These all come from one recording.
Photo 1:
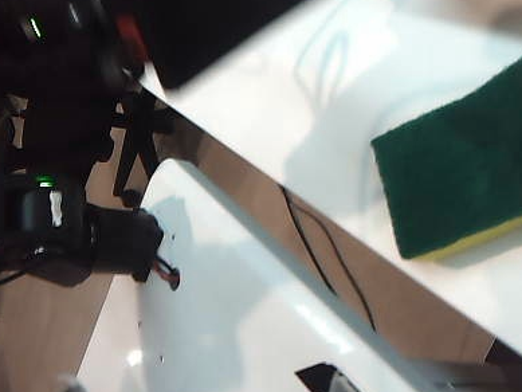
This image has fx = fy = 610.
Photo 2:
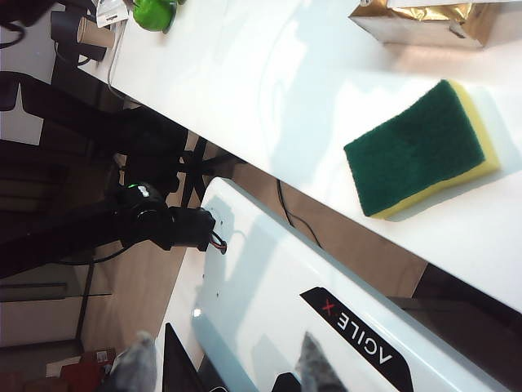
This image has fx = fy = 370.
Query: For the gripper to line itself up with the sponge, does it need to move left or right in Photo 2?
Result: right
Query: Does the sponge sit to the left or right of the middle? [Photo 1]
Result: right
